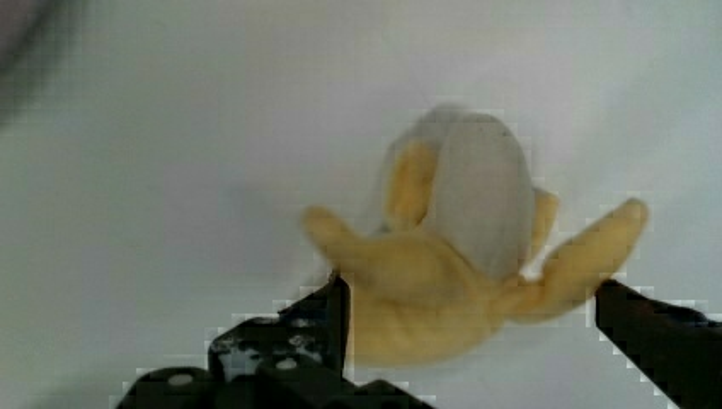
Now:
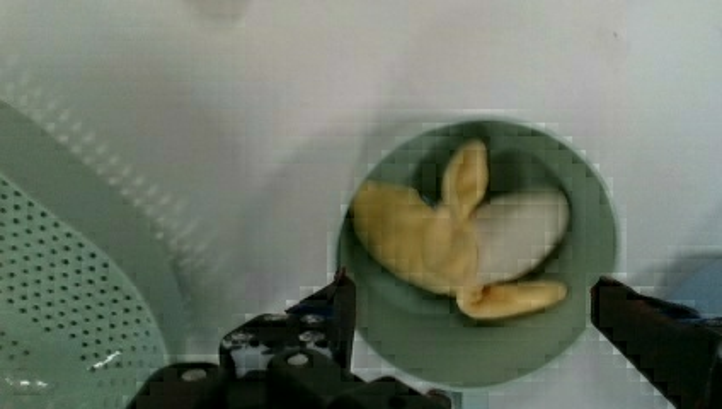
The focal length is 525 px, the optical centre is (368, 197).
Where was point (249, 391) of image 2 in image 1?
on the gripper
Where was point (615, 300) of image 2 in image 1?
on the gripper
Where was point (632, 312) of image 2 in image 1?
on the gripper
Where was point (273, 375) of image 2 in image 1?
on the gripper
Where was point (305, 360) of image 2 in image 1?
on the gripper
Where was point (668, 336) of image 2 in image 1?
on the gripper
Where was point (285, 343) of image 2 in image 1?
on the gripper
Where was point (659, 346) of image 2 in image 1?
on the gripper
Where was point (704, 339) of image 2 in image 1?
on the gripper
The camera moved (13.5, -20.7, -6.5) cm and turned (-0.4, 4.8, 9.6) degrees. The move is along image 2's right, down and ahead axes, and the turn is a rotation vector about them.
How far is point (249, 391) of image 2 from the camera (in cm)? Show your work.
In image 1: it moves with the camera, so can't triangulate
Depth by eye ≈ 10.1 cm
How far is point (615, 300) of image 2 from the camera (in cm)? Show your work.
In image 1: it moves with the camera, so can't triangulate
Depth by eye ≈ 15.2 cm
